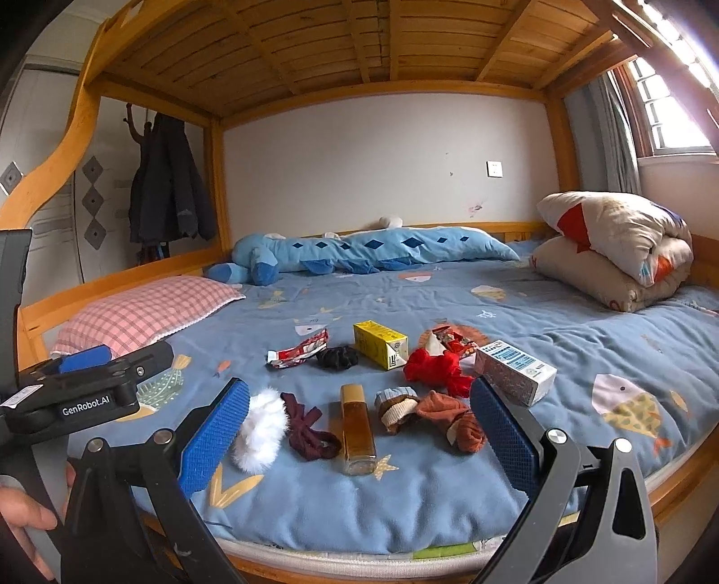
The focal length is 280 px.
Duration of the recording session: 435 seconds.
### How far is the white-and-blue carton at [515, 371] away from the black scrunchie at [337, 358] (inches)?
Roughly 10.0 inches.

### Does the amber bottle at [357, 431] appear closer to the camera than the black scrunchie at [337, 358] in this picture? Write 1 for yes and 0 for no.
1

### Please report how much more distance separates the camera from the torn red snack packet at [450, 341] than from the red cloth at [434, 371]. Report lengths in inches.
Around 4.3 inches, I think.

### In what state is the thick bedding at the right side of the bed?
The bedding is folded and stacked in a pile.

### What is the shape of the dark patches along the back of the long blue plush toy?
The dark patches are diamond-shaped.

### How far is the crumpled red wrapper at [299, 353] from me, looking through this camera (inches)?
The depth is 18.6 inches.

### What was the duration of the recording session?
The recording session lasted 435 seconds.

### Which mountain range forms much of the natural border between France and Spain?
The Pyrenees form much of the natural border between France and Spain.

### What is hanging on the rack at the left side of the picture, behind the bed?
Dark clothing.

